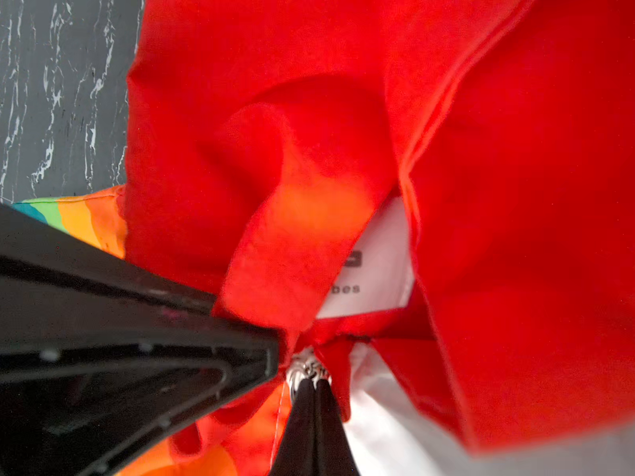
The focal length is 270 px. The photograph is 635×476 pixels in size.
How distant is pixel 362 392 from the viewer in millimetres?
101

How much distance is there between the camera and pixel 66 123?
251 mm

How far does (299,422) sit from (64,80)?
1.156 ft

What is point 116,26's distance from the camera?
0.213 metres

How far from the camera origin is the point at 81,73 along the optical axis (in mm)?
239

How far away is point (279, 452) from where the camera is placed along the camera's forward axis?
0.068m

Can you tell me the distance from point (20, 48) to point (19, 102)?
6.0 cm

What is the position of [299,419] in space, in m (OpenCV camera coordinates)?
(-0.005, 0.048, 0.075)

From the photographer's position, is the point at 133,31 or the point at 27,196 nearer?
the point at 133,31

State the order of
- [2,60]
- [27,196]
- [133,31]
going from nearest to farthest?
[133,31]
[27,196]
[2,60]

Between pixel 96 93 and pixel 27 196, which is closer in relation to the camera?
pixel 96 93

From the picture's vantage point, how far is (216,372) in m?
0.075

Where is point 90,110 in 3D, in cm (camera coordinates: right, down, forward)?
(-19.4, -10.2, 23.0)

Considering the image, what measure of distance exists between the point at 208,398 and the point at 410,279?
0.072 metres

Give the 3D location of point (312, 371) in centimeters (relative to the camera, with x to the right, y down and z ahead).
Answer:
(-0.2, 4.7, 10.1)

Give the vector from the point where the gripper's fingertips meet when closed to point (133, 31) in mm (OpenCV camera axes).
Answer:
(-139, -196, 107)

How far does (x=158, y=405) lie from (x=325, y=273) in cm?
5.7

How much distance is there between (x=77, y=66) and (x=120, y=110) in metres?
0.091

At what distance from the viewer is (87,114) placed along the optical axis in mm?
231

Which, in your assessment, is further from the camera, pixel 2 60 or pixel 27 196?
pixel 2 60

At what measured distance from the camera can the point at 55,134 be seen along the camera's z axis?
0.261 meters

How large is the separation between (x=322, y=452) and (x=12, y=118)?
1.594 ft

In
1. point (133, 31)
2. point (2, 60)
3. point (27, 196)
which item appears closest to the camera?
point (133, 31)

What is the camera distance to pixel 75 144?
0.792ft

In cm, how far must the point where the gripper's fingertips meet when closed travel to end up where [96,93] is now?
28.0
